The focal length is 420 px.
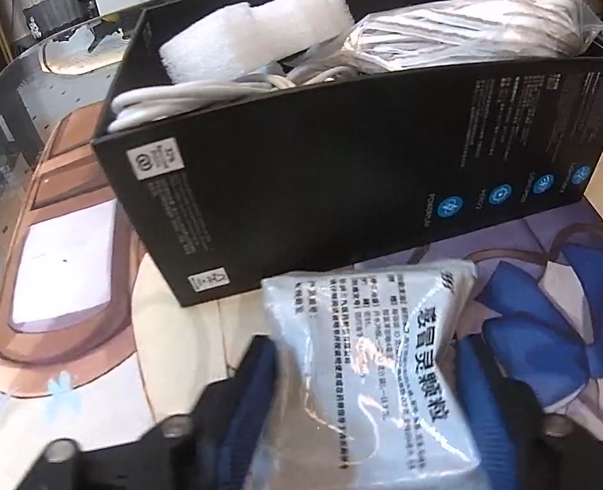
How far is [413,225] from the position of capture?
14.4 centimetres

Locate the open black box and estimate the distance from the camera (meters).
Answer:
(359,165), 0.118 meters

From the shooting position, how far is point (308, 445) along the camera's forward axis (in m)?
0.10

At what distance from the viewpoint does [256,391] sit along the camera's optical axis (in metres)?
0.10

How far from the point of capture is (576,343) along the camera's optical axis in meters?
0.12

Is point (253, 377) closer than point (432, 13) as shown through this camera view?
Yes

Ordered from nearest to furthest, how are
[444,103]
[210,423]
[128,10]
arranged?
[210,423]
[444,103]
[128,10]

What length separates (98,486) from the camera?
0.07 m

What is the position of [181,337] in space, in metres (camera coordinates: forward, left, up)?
(0.143, 0.043, -0.032)

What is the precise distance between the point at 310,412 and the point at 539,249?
109mm

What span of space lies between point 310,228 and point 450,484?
0.286 feet

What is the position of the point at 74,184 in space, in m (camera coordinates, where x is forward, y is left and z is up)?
(0.209, 0.128, 0.032)

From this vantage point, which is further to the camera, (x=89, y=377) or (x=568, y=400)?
(x=89, y=377)

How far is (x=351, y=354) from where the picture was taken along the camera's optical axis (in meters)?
0.11

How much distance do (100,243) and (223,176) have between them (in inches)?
3.94

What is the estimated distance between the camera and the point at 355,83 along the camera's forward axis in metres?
0.10

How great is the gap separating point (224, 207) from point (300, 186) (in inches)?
0.88

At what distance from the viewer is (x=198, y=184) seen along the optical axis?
0.361 feet

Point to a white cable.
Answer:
(181, 97)

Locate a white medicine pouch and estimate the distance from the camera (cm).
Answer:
[372,384], 10.7 cm
